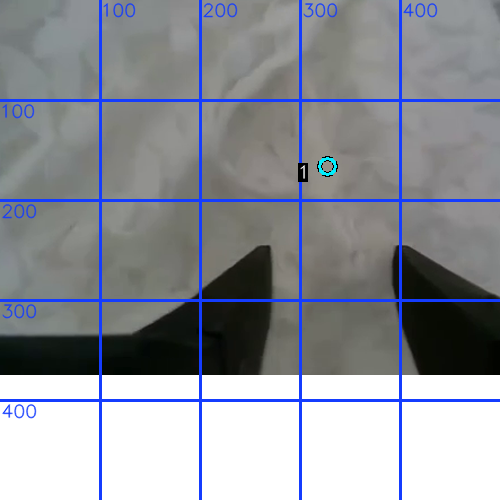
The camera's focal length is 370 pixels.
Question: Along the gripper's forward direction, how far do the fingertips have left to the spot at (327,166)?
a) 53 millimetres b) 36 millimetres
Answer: b)

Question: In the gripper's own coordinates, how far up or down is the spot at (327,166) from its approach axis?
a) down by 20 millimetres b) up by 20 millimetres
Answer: b)

